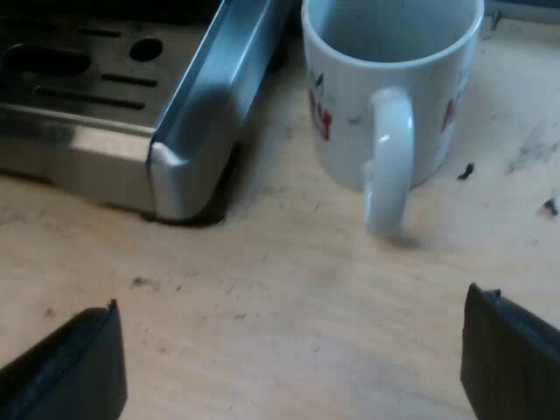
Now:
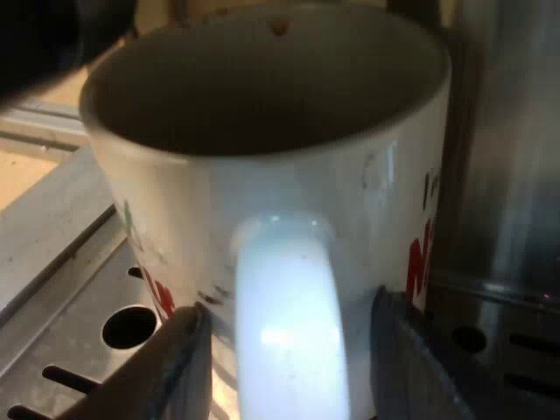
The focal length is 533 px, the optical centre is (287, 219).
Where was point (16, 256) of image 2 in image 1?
out of view
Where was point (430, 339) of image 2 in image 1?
on the gripper
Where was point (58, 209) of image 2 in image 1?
out of view
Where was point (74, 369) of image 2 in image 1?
out of view
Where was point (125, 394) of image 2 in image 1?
on the gripper
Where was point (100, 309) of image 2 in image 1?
out of view
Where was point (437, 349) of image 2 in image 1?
on the gripper
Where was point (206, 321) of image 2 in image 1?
on the gripper
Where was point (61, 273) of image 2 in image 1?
out of view
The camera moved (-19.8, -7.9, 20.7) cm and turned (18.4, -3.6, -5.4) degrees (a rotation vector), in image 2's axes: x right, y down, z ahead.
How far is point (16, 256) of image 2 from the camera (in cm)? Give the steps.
Match in image 1: out of view, so can't triangulate
Estimated depth ~ 24.5 cm
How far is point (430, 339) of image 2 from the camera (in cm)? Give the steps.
Match in image 1: it moves with the camera, so can't triangulate
Estimated depth ~ 10.1 cm
